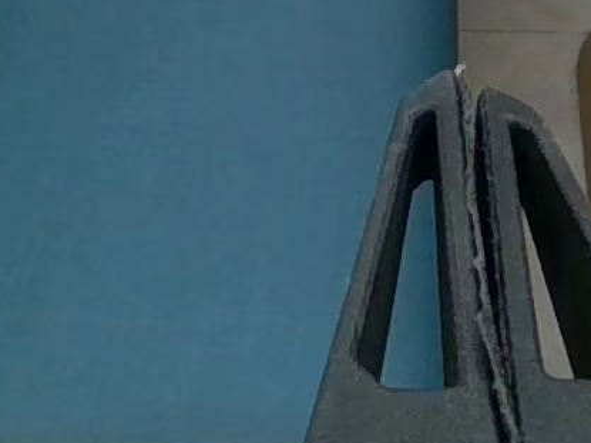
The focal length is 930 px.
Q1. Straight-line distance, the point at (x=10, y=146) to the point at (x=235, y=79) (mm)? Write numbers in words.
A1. One hundred seventy-nine millimetres.

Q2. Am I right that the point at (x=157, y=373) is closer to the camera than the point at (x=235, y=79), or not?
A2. Yes.

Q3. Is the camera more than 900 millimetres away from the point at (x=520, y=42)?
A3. Yes.

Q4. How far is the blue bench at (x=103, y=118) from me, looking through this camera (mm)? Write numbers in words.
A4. Seven hundred thirty-one millimetres.

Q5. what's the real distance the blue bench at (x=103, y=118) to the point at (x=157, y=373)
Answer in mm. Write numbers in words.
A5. Two hundred thirty-two millimetres.

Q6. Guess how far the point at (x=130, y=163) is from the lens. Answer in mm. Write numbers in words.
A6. Seven hundred one millimetres.

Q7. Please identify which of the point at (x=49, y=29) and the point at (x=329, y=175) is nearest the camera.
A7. The point at (x=329, y=175).

